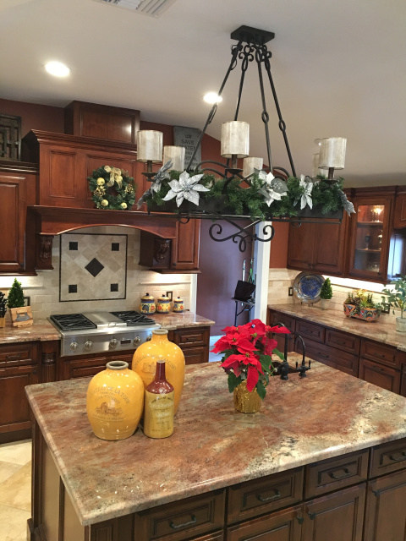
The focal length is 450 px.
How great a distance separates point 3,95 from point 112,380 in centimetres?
310

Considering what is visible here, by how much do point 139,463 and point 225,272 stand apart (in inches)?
198

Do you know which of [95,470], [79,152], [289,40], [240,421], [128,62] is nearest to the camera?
[95,470]

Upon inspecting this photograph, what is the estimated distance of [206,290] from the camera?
21.5ft

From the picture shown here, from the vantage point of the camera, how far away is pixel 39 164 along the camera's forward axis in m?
3.79

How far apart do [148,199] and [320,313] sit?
11.9 ft

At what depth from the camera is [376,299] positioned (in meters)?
4.98

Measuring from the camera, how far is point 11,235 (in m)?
3.81

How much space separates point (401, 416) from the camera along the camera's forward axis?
2344 millimetres

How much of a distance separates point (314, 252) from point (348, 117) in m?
2.01

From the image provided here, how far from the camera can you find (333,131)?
3.87 meters

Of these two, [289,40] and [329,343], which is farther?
[329,343]

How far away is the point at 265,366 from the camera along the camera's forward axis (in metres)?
2.19

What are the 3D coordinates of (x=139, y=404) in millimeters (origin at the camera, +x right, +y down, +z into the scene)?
(-270, 574, 1923)

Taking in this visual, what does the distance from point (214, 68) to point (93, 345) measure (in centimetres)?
240

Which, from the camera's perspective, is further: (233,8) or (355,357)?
(355,357)

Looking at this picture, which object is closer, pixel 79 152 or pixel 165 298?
pixel 79 152

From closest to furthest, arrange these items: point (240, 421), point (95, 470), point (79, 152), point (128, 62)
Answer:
point (95, 470)
point (240, 421)
point (128, 62)
point (79, 152)

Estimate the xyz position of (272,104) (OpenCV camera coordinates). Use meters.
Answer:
(0.57, -1.36, 3.66)

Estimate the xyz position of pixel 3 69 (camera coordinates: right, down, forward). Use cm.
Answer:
(-148, -150, 334)

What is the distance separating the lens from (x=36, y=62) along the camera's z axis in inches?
125

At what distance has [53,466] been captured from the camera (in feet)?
6.92

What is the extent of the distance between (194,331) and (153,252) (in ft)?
2.91
